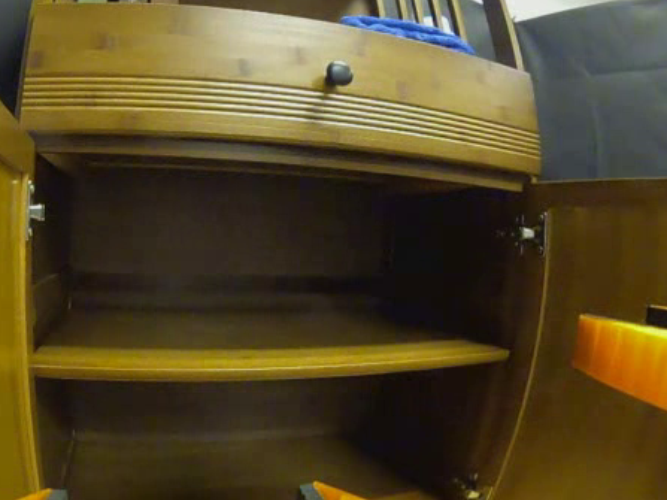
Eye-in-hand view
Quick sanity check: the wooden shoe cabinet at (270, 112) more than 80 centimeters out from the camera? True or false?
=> False.
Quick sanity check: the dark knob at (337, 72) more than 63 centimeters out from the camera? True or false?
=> False.
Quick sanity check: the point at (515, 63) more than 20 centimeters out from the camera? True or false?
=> True.
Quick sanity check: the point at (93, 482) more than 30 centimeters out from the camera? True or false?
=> True.
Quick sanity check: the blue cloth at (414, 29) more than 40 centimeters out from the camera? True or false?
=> True.
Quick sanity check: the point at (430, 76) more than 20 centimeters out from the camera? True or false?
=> True.
